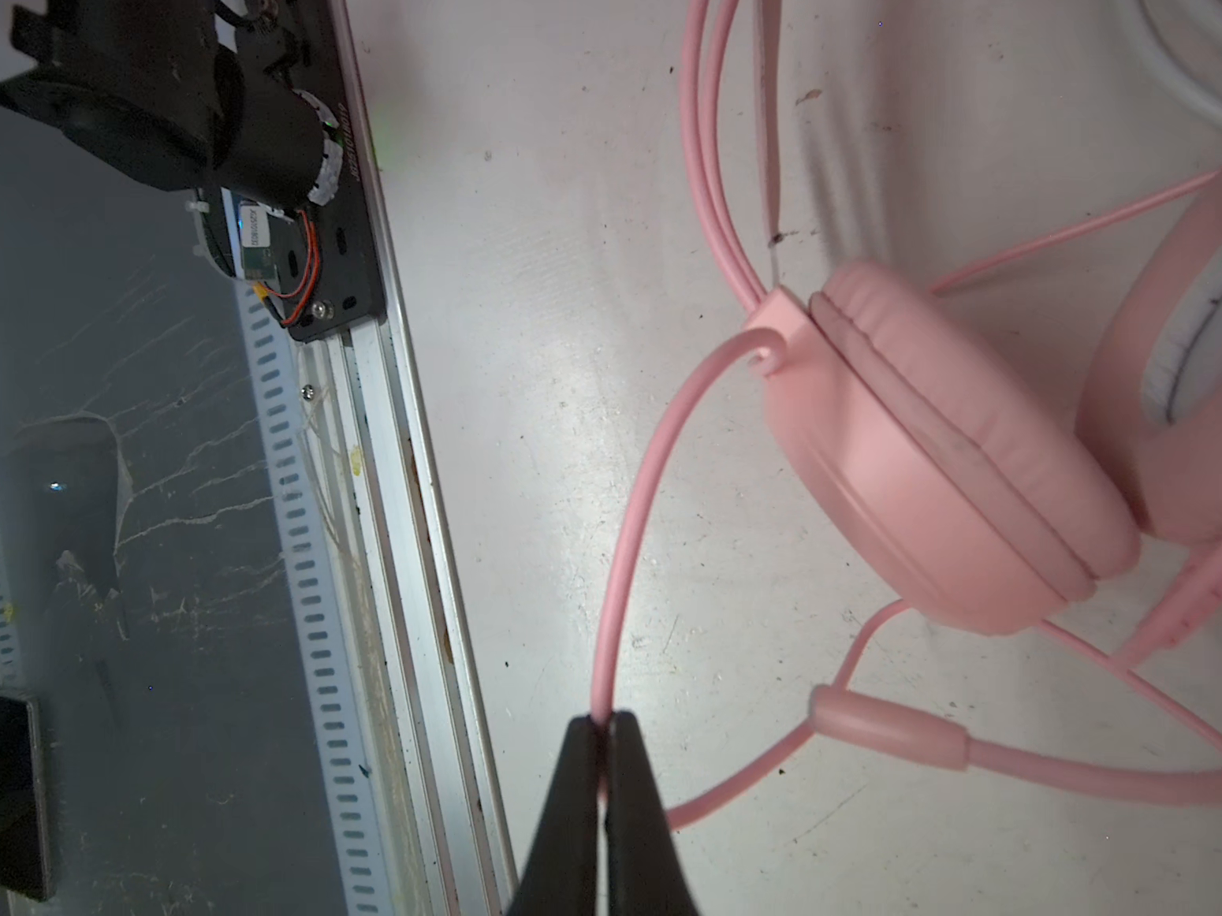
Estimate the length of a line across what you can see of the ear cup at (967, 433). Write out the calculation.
Physical span ≈ 2.4 cm
Opposite edges: (935, 463), (1023, 383)
Span in pixels = √((1023 - 935)² + (463 - 383)²) = 119 px
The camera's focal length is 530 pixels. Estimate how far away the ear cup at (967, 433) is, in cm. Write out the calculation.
Depth = focal length · physical span / span in pixels = 530 · 2.4 / 119 = 10.7 cm
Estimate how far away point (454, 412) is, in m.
0.308
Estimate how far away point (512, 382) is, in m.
0.294
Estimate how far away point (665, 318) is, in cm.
26.3
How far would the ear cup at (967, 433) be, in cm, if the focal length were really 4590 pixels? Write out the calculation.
Depth = focal length · physical span / span in pixels = 4590 · 2.4 / 119 = 92.6 cm
